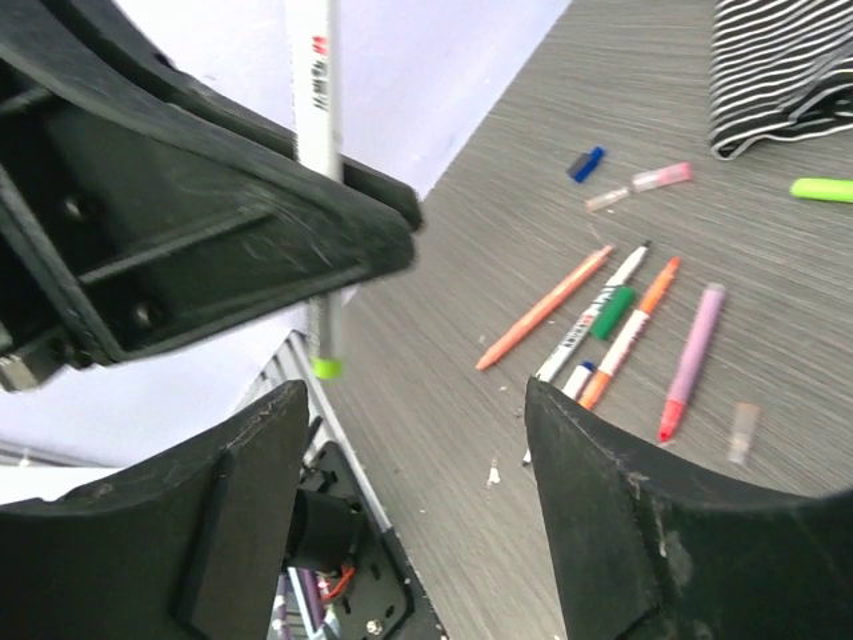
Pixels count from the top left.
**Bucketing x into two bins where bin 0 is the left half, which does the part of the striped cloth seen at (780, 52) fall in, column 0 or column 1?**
column 1

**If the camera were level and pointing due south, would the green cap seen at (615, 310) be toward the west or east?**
west

